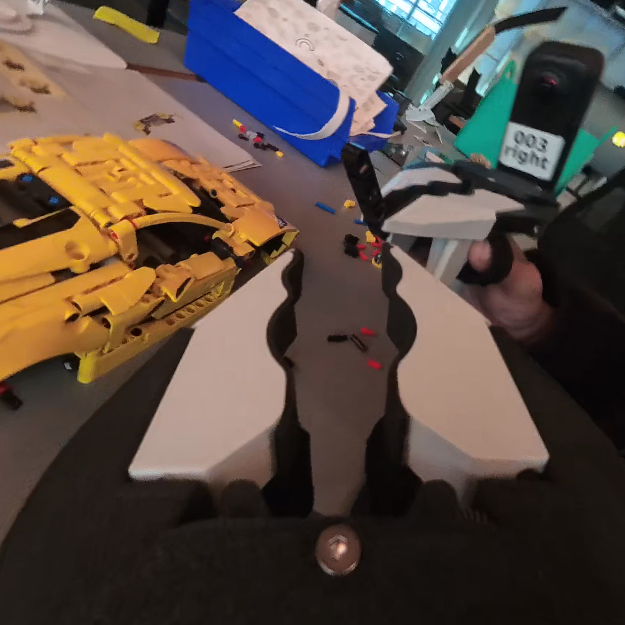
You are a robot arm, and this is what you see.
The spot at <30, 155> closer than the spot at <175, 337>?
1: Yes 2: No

2

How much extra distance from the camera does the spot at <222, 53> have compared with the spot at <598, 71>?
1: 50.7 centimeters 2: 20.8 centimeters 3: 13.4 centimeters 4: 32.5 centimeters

4

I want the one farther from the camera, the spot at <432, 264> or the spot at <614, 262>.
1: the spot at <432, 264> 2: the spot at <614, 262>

2

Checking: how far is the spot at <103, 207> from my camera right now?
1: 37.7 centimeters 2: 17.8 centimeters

2

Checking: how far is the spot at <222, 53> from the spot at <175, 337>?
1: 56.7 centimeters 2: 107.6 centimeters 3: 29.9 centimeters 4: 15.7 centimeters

1

